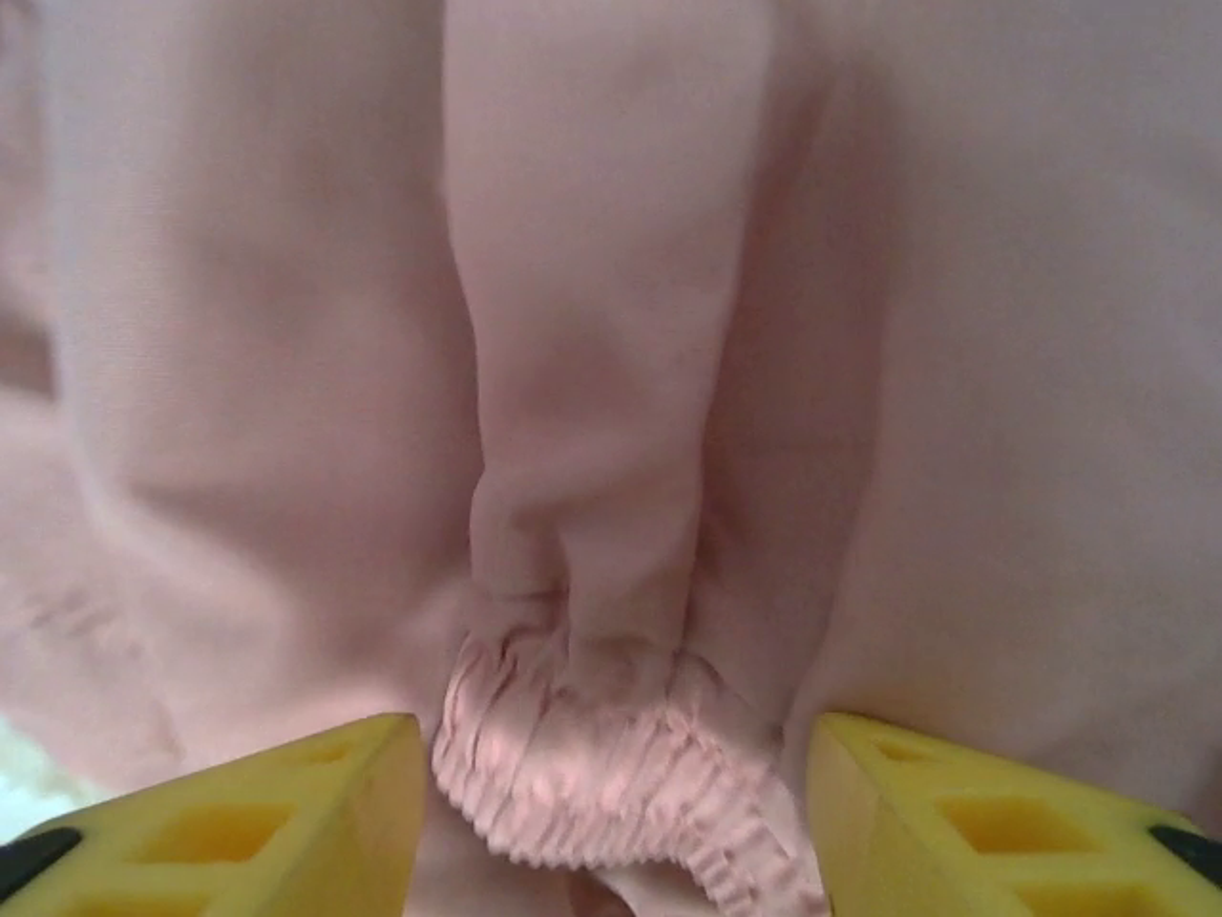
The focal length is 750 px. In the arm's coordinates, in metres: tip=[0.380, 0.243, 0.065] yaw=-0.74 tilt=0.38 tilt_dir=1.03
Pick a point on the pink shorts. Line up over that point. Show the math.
Pink shorts: pixel (629, 383)
Spot straight below the gripper: (620, 723)
Offset right in the image: about 0.001 m
Offset up in the image: about 0.046 m
Image right, in the arm's axes = (cos(yaw), sin(yaw)) = (cos(-0.74), sin(-0.74)) = (0.738, -0.674)
Image up, in the arm's axes = (-sin(yaw), cos(yaw)) = (0.674, 0.738)
Move = offset right * image right + offset up * image up = 0.001 * (0.738, -0.674) + 0.046 * (0.674, 0.738) = (0.032, 0.033) m
Goal = tip + move = (0.380, 0.243) + (0.032, 0.033) = (0.412, 0.276) m
Length of the move = sqrt(0.032^2 + 0.033^2) = 0.046 m
Already lined up (within 0.02 m)? 0.046 >= 0.02, so no
